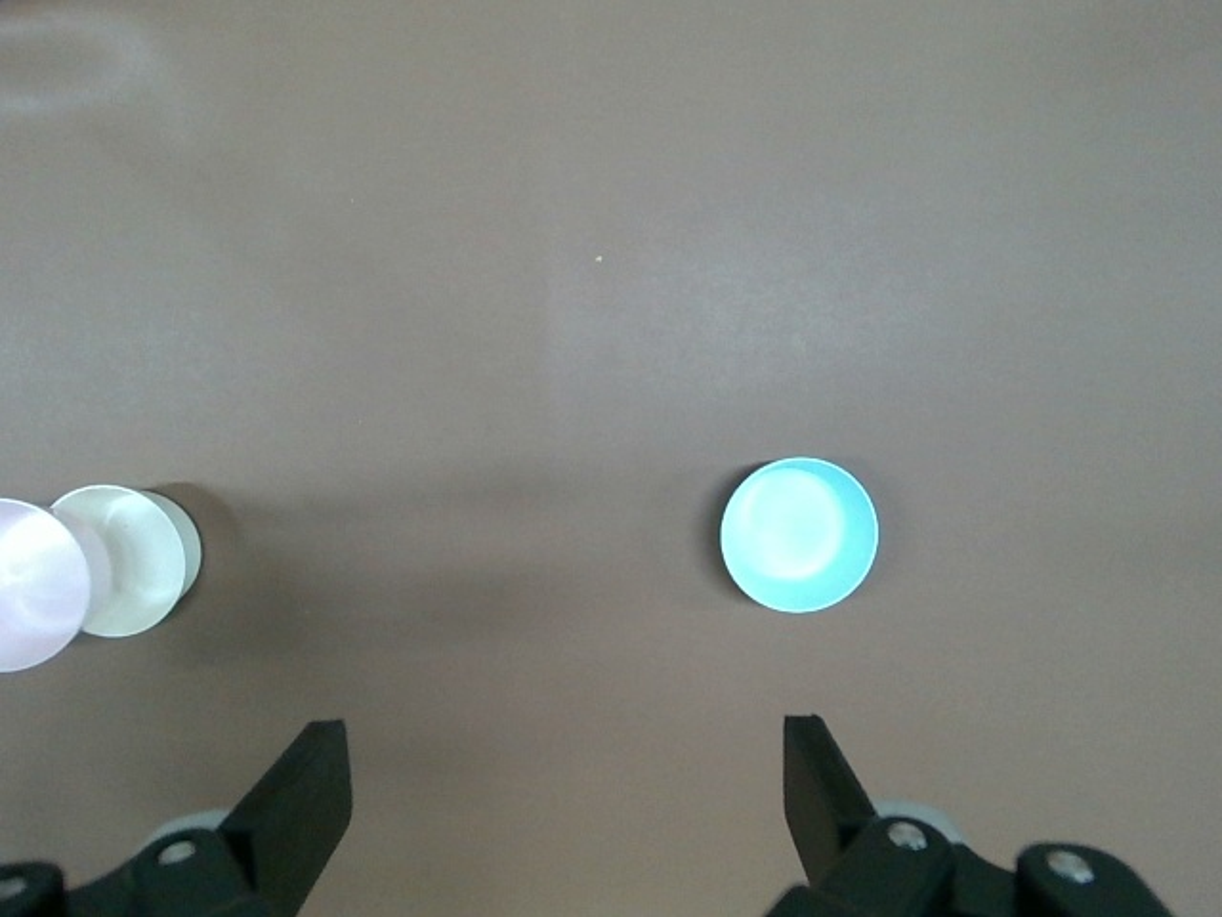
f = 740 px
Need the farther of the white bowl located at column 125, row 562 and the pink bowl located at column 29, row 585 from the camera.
the white bowl
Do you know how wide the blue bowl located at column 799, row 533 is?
4.8 inches
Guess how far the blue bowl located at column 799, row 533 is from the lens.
23.4 inches
